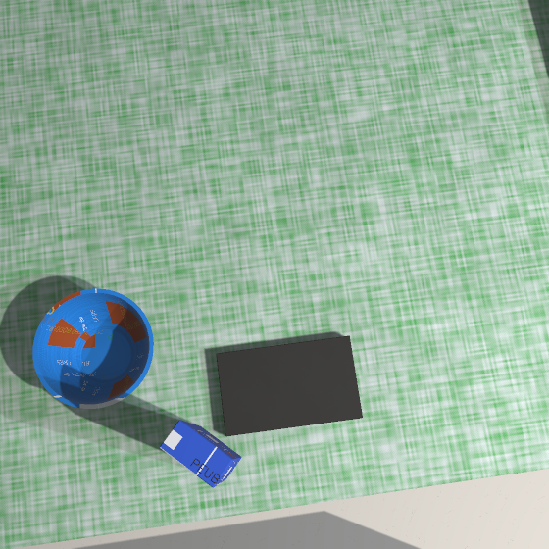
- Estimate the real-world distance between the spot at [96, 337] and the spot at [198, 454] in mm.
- Approx. 278 mm
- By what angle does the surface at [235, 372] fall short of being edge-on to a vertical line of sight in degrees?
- Approx. 90°
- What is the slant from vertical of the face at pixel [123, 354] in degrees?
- Approx. 90°
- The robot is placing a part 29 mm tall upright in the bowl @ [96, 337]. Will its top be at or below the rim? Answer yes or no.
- Yes
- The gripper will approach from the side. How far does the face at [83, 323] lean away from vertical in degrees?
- Approx. 34°
